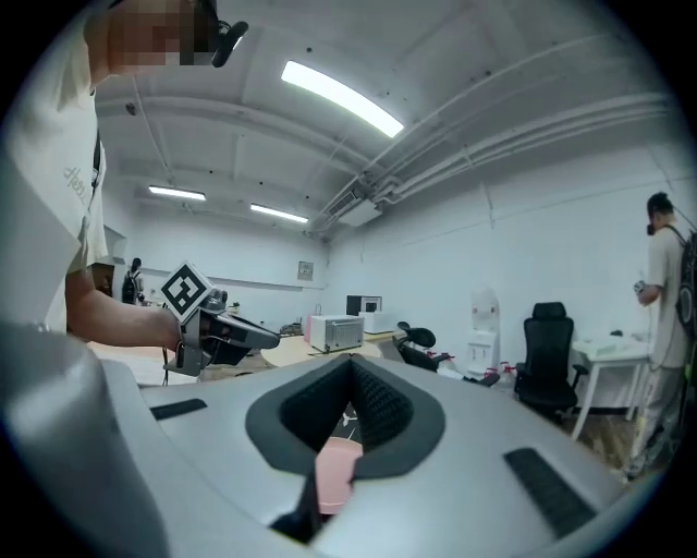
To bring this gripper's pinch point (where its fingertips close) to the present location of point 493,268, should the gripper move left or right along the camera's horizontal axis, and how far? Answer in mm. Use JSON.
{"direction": "right", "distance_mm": 1610}

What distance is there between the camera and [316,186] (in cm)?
317.1

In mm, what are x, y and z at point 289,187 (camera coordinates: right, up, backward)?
(-1326, 1890, -3159)

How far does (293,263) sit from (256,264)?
3.392 feet

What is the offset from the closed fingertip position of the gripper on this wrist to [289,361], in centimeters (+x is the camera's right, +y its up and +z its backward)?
(-40.6, -51.3, -88.4)

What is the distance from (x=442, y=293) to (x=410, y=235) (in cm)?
112.5

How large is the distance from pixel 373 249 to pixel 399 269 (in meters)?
0.885

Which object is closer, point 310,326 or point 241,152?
point 310,326

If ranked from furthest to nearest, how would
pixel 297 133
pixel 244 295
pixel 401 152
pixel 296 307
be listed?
pixel 296 307 → pixel 244 295 → pixel 401 152 → pixel 297 133

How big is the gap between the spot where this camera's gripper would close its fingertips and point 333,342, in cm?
124.1

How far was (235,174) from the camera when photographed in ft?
8.077

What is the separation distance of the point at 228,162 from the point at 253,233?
208.7cm

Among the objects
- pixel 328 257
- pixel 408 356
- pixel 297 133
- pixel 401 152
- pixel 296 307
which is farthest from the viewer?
pixel 328 257

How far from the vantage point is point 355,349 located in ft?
4.454

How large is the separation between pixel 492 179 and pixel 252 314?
554.9cm

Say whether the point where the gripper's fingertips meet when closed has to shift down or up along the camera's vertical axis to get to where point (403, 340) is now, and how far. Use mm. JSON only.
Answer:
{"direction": "down", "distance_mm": 380}

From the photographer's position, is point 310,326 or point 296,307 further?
point 296,307

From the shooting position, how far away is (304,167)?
2610mm

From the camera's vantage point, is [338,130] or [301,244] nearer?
[338,130]

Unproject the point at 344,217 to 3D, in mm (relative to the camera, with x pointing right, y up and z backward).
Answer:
(-135, 1220, -3296)

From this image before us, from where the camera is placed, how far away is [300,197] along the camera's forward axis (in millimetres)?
3519

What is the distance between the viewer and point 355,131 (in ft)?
6.336

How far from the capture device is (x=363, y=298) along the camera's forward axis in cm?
234.0

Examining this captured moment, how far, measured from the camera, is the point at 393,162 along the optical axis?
2.438m

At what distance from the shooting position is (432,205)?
2.317 metres

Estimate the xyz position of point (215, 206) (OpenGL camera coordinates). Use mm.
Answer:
(-3369, 1730, -3216)

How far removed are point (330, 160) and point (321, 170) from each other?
496mm
